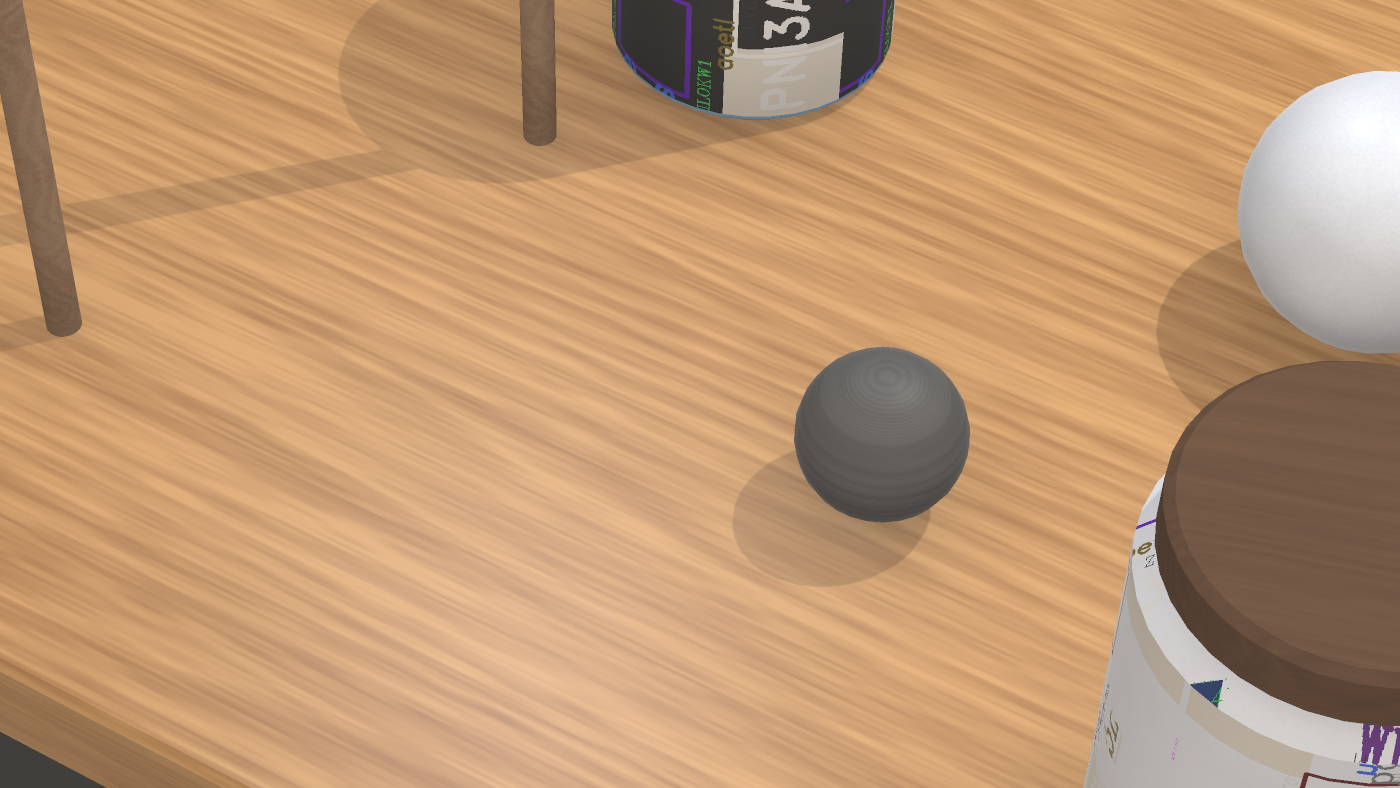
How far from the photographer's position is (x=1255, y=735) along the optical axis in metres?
0.55

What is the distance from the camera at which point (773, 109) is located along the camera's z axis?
0.80 meters

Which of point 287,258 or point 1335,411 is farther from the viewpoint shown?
point 287,258

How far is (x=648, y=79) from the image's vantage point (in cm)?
80.4

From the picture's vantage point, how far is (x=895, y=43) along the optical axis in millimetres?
825

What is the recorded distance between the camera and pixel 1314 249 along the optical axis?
0.71 m

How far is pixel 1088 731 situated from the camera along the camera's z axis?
0.68 m

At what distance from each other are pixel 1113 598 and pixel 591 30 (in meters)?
0.22

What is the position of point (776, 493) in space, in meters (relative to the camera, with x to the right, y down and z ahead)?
(0.018, 0.023, 0.721)

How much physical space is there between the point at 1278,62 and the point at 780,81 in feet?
0.45

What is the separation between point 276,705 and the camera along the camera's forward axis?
2.227ft

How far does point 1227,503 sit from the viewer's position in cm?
55.8

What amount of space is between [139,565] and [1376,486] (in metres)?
0.29

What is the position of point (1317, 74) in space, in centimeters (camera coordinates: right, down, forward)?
(16.2, -8.4, 82.0)

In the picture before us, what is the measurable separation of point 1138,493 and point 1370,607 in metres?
0.18

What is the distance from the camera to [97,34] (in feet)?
2.69

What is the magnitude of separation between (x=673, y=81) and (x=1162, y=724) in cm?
28.1

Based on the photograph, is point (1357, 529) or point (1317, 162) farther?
point (1317, 162)

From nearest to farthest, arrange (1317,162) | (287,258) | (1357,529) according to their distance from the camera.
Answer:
1. (1357,529)
2. (1317,162)
3. (287,258)

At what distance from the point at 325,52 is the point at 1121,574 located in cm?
25.8

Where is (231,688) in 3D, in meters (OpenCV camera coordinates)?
(-0.102, 0.064, 0.681)

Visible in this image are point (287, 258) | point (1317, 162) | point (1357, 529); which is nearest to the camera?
point (1357, 529)
